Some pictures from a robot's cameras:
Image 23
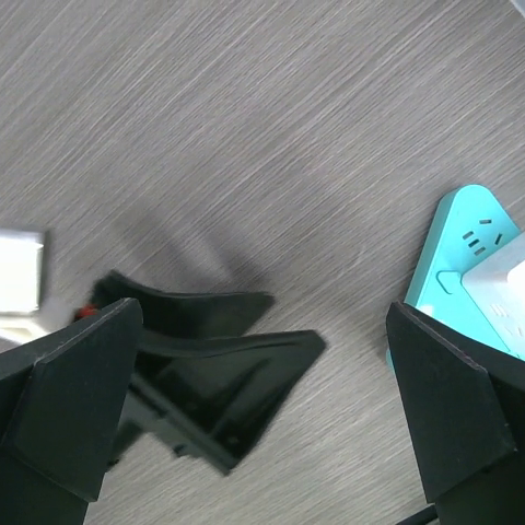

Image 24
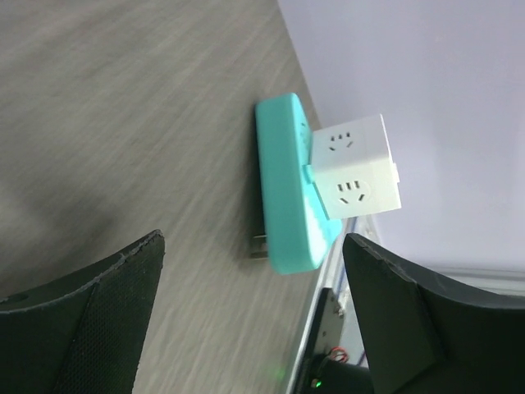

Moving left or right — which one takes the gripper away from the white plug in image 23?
right
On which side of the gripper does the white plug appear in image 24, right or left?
right
